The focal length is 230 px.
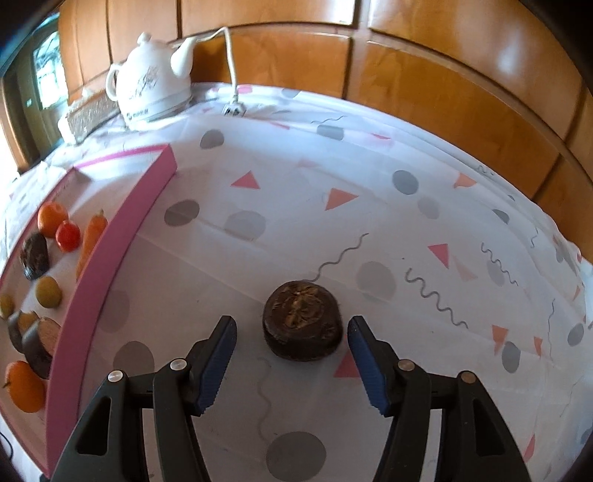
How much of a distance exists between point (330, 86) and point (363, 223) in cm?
26.8

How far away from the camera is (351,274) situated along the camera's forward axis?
0.148 meters

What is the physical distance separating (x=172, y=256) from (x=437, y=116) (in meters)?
0.377

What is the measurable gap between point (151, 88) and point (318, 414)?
459 millimetres

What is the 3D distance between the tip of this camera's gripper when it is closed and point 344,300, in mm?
34

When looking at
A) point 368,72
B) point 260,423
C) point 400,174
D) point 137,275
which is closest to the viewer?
point 260,423

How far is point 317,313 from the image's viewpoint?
0.108 metres

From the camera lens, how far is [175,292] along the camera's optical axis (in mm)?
127

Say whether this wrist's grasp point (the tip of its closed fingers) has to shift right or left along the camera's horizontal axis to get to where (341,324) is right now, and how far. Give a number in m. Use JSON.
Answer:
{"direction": "right", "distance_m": 0.024}

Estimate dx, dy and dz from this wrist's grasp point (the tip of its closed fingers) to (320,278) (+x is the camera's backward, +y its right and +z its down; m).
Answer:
(-0.015, 0.018, -0.024)

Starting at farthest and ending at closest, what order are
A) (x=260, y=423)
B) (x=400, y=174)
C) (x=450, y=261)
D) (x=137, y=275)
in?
1. (x=400, y=174)
2. (x=450, y=261)
3. (x=137, y=275)
4. (x=260, y=423)

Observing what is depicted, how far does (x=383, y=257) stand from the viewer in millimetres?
158

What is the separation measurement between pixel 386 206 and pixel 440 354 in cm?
13.2

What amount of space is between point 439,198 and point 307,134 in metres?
0.156

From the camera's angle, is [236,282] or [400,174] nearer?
[236,282]

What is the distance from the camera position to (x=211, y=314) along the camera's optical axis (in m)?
0.123

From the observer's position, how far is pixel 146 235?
0.489ft

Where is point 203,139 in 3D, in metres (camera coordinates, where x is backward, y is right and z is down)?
(-0.225, -0.102, -0.138)

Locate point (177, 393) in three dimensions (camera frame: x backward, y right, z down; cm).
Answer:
(-5.7, -3.6, 4.3)

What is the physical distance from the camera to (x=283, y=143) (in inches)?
8.54

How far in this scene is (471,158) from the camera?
9.45 inches

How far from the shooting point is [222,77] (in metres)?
0.328

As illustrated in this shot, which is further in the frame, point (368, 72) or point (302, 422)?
point (368, 72)

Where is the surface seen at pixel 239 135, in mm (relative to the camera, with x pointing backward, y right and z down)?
(-222, -57, -136)

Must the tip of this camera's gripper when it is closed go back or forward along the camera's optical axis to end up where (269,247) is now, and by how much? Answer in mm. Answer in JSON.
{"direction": "forward", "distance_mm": 24}

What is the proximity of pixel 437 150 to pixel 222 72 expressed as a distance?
1.322ft

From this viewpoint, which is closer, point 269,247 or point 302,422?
point 302,422
